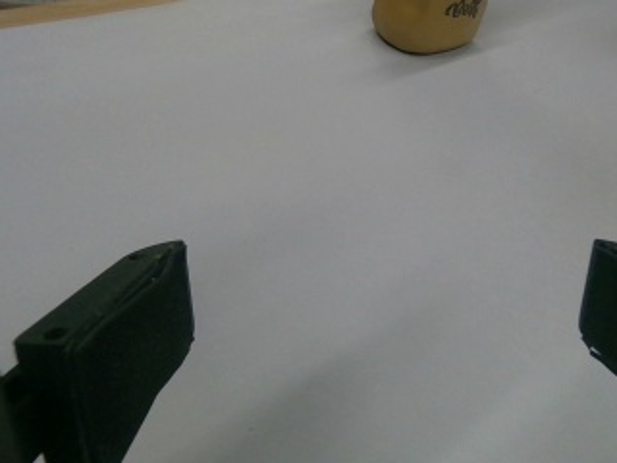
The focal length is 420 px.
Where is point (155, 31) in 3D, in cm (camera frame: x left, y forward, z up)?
(11.3, 32.0, 14.8)

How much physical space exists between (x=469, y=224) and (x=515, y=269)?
0.030 m

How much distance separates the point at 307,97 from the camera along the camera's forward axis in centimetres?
26.3

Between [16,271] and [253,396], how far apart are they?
10.9cm

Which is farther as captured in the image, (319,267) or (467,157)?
(467,157)

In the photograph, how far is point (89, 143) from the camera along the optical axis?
227 mm

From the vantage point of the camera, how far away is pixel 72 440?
0.064 m

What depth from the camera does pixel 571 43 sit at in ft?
1.090

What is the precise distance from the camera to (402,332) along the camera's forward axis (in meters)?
0.154

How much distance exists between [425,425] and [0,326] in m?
0.151

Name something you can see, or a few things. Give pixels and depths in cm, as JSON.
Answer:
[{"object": "tan pot", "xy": [429, 24], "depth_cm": 28.6}]

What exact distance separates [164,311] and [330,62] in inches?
10.02

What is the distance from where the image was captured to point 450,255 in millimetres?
179

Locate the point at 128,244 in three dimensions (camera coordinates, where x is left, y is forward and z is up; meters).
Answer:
(0.075, 0.182, -0.005)

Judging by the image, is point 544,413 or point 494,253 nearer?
point 544,413

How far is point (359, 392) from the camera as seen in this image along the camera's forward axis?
14.0 centimetres

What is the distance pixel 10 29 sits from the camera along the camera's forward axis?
0.312 m

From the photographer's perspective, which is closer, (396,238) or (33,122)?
(396,238)
